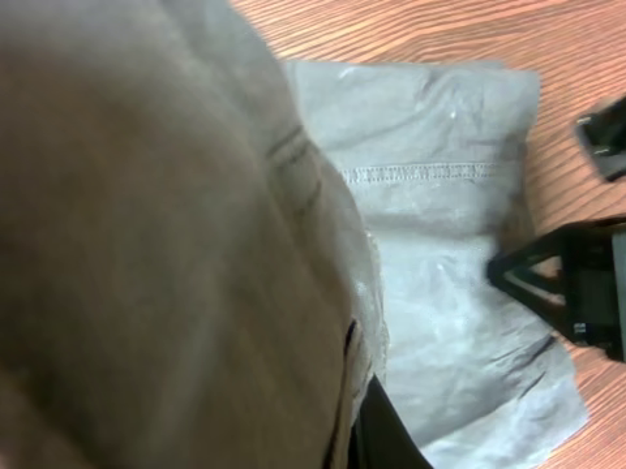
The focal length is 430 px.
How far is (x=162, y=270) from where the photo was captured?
21.0 cm

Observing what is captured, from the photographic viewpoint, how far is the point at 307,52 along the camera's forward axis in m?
0.289

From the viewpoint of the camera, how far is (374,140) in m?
0.282

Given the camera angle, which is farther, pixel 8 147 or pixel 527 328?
pixel 527 328

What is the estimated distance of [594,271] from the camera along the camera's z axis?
0.663ft

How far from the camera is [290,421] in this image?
0.067 metres

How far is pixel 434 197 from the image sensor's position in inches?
11.15

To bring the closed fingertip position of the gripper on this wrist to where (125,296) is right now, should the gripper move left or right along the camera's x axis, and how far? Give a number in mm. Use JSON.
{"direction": "left", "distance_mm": 92}

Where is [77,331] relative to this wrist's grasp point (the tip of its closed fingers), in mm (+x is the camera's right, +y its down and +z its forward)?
(-110, 10, 102)

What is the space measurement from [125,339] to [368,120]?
0.195 metres

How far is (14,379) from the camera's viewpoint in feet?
0.620

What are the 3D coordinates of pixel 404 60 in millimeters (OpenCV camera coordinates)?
(67, -126, 303)

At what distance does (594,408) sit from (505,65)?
285 mm

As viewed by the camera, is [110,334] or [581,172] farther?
[581,172]

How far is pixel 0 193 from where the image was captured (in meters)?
0.196

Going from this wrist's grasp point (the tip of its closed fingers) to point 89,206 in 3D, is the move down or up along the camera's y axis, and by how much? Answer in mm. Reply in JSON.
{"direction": "up", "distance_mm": 47}

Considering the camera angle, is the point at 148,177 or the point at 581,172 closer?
the point at 148,177

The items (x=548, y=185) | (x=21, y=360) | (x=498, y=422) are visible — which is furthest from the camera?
(x=548, y=185)

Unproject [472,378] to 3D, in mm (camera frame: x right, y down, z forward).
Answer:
(104, 93, 269)

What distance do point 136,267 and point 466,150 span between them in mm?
221

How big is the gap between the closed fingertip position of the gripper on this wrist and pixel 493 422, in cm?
23.4

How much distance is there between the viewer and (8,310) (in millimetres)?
191

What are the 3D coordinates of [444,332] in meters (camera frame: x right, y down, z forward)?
(0.083, 0.062, 0.264)

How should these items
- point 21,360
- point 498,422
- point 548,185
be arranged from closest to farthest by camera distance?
1. point 21,360
2. point 498,422
3. point 548,185

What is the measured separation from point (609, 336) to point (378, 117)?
7.23 inches

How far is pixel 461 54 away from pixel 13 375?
1.102 ft

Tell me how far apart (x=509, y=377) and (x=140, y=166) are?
0.858 ft
